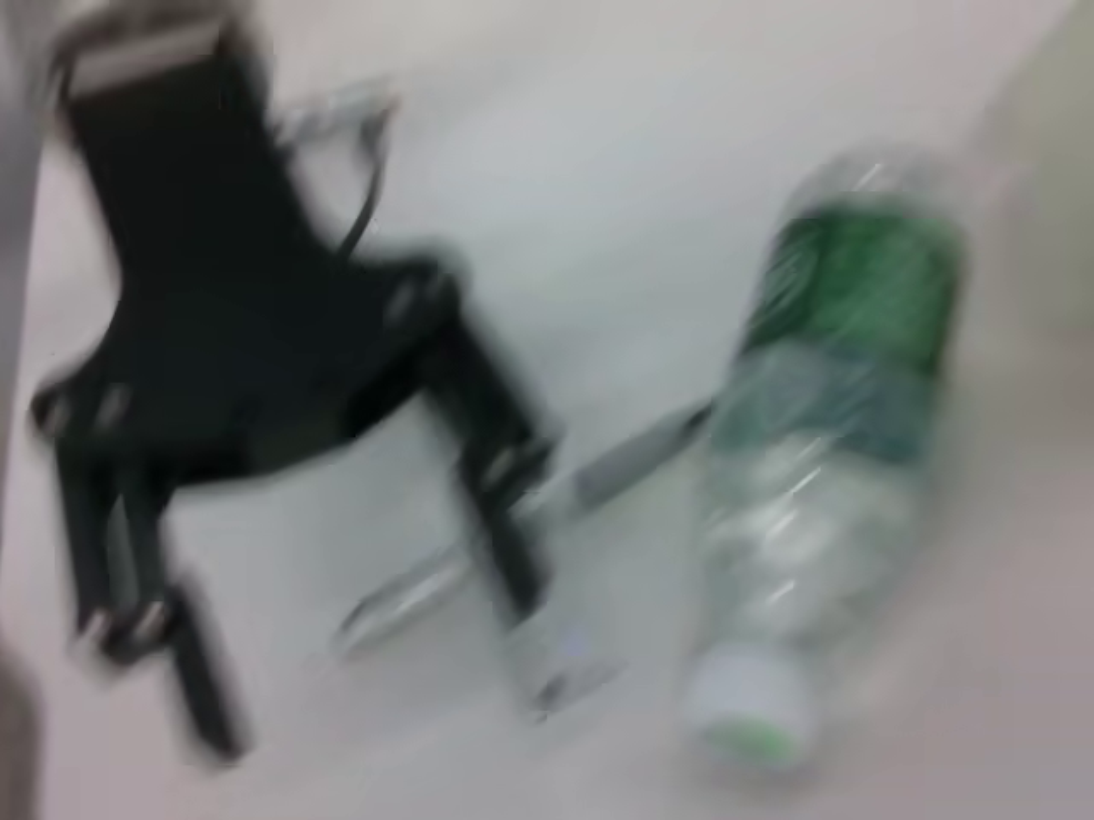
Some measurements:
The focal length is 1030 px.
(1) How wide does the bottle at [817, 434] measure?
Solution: Just about 2.2 in.
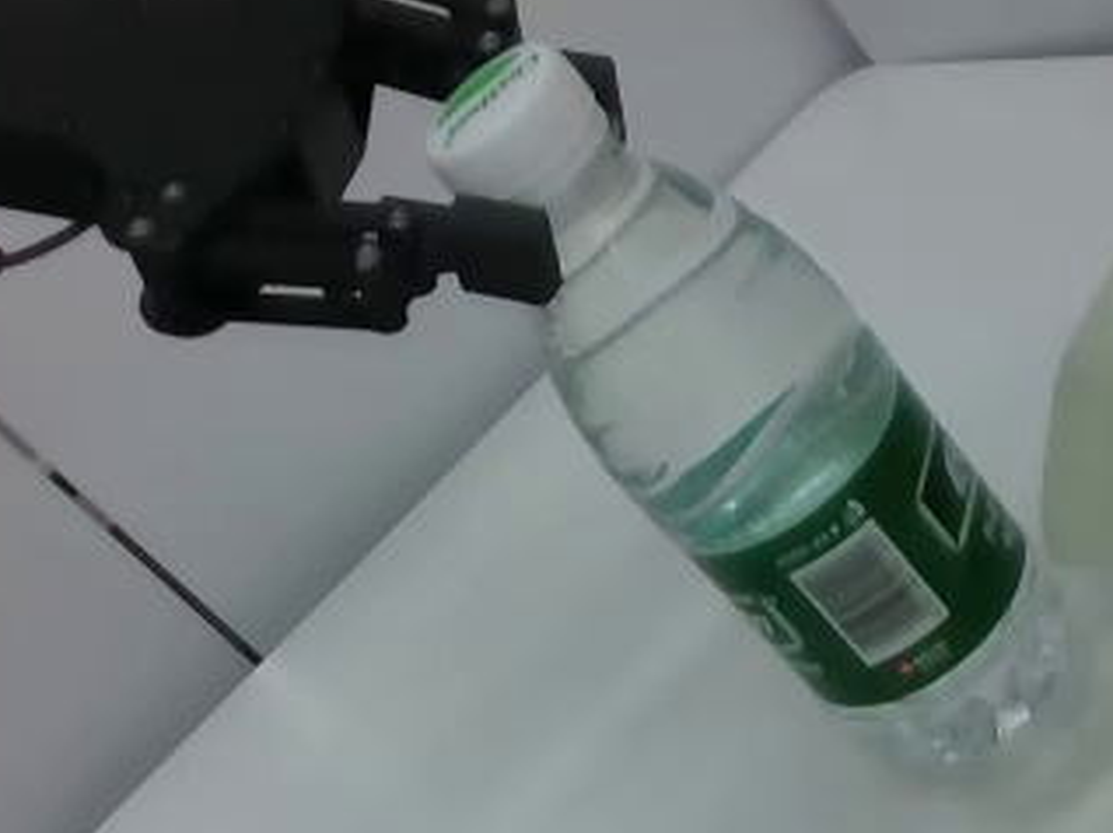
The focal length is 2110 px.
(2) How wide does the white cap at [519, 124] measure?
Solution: Just about 1.2 in.
